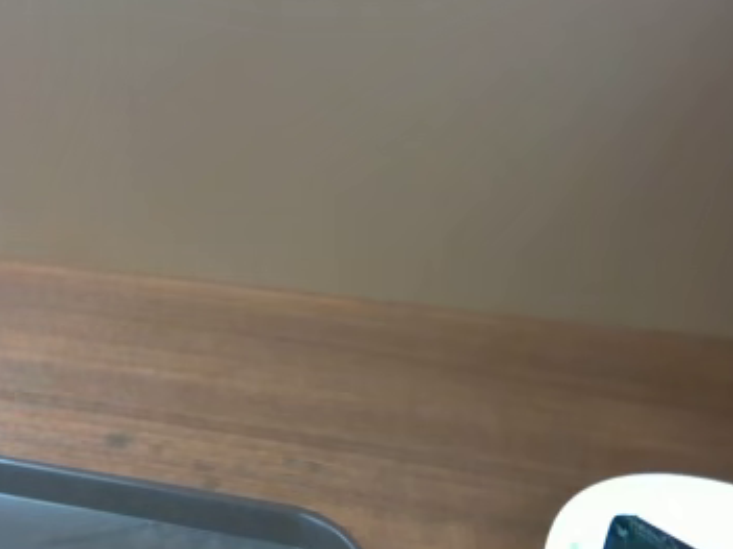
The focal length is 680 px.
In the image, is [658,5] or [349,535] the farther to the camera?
[658,5]

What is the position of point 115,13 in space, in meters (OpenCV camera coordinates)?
(-0.205, -0.214, 0.536)

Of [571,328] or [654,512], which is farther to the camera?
[571,328]

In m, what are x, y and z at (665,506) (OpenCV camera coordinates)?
(0.149, 0.117, 0.359)

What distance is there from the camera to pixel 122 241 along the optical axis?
0.615 m

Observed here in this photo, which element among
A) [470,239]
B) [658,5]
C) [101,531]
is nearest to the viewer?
[101,531]

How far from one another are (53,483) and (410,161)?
1.236ft

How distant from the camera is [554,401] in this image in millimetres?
503

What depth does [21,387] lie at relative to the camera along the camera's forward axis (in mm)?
435

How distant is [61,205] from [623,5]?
49.4 centimetres

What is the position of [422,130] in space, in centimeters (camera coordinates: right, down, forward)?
(4.4, -11.8, 57.2)

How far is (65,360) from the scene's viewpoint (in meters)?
0.473

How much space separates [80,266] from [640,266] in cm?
50.8

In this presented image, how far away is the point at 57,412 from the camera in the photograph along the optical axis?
412 millimetres

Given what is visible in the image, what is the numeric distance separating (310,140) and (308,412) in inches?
9.50

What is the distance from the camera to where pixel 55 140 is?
1.900 ft

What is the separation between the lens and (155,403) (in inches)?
17.19

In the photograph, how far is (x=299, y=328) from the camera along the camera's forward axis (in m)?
0.562

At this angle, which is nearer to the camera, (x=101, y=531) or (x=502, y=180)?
(x=101, y=531)

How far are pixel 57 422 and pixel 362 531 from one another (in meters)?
0.203

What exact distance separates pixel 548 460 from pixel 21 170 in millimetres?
502

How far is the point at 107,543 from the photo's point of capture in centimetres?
31.6

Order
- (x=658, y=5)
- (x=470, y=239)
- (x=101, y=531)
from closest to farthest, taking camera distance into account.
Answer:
(x=101, y=531) → (x=658, y=5) → (x=470, y=239)
